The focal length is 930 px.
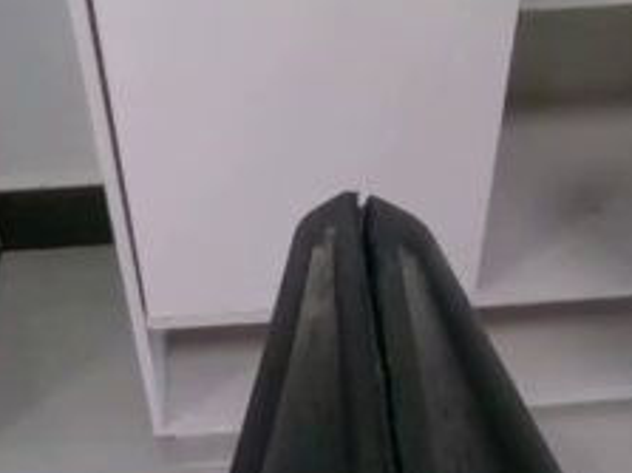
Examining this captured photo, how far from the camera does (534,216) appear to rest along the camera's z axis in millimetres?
682

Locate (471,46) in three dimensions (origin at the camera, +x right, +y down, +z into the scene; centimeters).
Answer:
(8.2, -10.0, 49.9)

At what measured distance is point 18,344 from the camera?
76.2 cm

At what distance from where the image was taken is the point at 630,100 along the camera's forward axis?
0.780 m

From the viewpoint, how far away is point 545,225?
0.676 meters

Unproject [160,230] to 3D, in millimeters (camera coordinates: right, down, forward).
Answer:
(-94, -3, 557)

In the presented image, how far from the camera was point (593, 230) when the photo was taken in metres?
0.669

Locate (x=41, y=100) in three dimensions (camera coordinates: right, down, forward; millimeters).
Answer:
(-229, -113, 767)

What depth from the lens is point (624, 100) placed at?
78.1 centimetres

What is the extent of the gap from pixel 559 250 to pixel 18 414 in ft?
1.392

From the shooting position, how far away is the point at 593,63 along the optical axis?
2.540 feet

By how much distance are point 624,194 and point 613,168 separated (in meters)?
0.031

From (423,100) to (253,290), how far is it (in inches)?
6.59

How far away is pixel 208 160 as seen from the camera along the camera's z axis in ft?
1.729

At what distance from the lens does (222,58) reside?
0.487 meters
